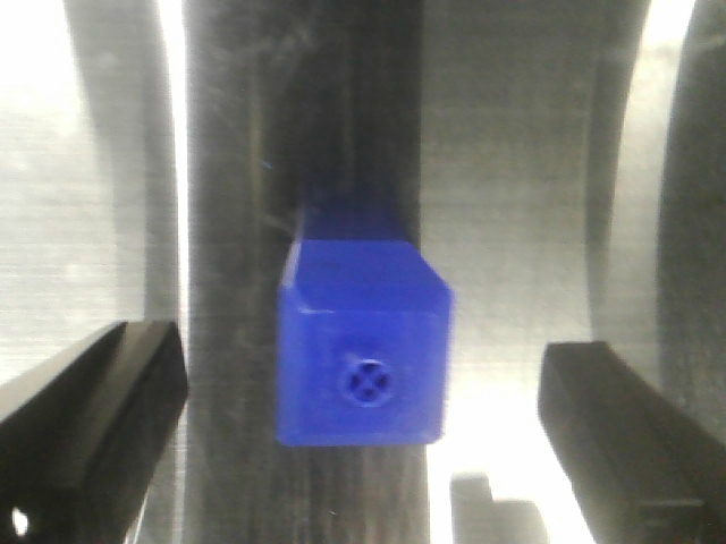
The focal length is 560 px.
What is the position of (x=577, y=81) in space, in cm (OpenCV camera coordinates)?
(8.2, -5.9, 19.9)

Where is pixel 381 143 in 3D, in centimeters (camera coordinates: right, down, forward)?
(1.2, -3.7, 19.8)

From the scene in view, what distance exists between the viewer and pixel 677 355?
0.22 metres

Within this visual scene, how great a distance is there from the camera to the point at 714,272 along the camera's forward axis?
0.706 feet

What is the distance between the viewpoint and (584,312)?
214 millimetres

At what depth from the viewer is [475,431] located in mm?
218

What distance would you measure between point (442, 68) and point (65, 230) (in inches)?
5.64

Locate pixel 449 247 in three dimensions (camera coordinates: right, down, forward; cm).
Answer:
(3.8, 0.0, 20.6)

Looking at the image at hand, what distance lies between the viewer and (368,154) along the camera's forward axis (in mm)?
198

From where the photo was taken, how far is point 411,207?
7.96 inches

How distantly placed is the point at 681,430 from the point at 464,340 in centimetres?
12.8

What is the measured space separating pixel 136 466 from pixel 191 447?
0.13 metres

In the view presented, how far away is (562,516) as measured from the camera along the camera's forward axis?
227 mm

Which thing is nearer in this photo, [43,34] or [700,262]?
[43,34]

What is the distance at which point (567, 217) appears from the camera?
0.21 meters

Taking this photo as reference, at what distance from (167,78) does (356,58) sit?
0.06m

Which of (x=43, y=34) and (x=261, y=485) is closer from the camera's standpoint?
(x=43, y=34)

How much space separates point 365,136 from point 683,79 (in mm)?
116

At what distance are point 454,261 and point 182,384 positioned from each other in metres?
0.12

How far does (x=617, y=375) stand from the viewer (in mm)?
99
